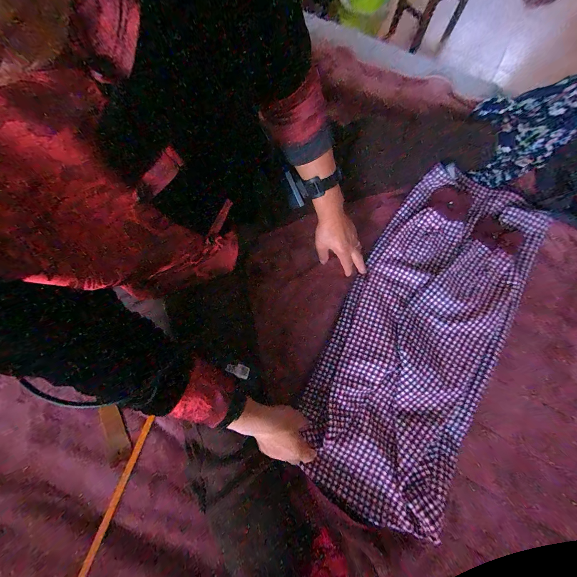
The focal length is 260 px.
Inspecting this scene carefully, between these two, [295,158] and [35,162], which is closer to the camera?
[35,162]

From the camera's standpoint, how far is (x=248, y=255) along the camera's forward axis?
1.673ft

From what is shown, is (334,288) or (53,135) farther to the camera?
(334,288)

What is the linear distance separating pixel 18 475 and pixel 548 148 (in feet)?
4.101

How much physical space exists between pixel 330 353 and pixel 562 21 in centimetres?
128.1

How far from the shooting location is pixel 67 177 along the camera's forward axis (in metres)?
0.172

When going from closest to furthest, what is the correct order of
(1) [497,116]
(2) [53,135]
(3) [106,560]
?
(2) [53,135]
(3) [106,560]
(1) [497,116]

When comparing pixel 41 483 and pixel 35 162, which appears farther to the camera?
pixel 41 483

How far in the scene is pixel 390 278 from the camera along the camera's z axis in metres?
0.563

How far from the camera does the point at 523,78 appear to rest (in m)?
0.960

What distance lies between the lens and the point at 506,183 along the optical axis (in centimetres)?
60.6

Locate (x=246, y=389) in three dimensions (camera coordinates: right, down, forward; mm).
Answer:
(-63, 151, 390)

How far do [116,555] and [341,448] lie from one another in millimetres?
421

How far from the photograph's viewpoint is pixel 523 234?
1.905 feet

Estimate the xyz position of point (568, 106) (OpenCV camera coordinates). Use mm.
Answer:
(582, -378, 541)

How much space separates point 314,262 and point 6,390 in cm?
66.1

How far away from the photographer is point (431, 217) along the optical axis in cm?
58.1

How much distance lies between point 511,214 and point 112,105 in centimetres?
74.0

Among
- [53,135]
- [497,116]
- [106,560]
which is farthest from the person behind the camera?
[497,116]

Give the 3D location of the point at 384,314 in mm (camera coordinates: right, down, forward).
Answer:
(198, 54, 534)

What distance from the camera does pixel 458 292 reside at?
0.542 m

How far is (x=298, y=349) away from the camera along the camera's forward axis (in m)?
0.532

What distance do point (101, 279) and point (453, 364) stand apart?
58.4 cm
